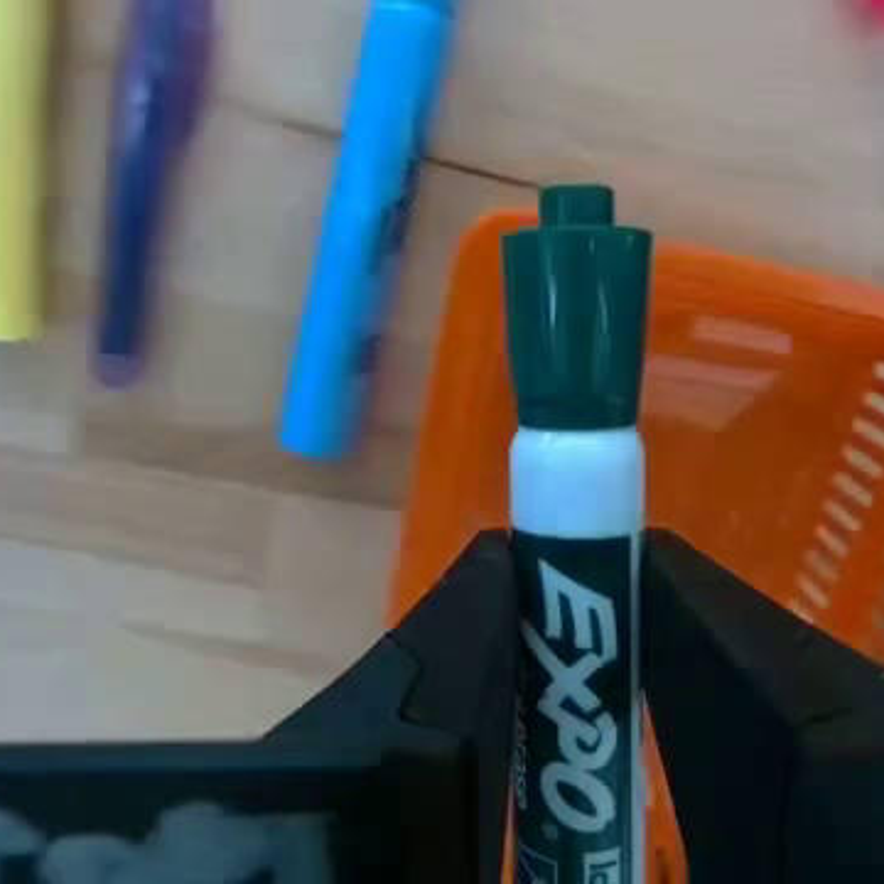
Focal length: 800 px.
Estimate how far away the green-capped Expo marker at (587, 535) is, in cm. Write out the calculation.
Real size: about 1.5 cm
Opposite edges: (511, 535), (639, 535)
Size in the image = 639 - 511 = 128 px
Distance from the camera = focal length * real size / size in the image = 800 * 1.5 / 128 = 9.4 cm
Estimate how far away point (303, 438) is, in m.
0.184
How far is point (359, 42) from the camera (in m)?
0.165
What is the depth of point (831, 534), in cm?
20.9
